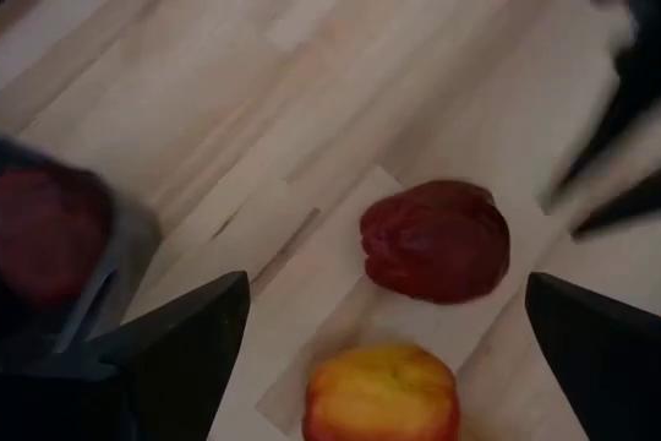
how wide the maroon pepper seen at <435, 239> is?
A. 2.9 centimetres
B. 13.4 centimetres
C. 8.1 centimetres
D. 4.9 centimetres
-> C
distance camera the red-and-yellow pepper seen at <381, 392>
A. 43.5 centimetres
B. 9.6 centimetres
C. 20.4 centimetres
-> C
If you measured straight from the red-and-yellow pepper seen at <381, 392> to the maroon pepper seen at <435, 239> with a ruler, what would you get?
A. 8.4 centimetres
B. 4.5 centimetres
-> A
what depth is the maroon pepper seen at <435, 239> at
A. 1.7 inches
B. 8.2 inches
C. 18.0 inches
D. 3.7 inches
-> B
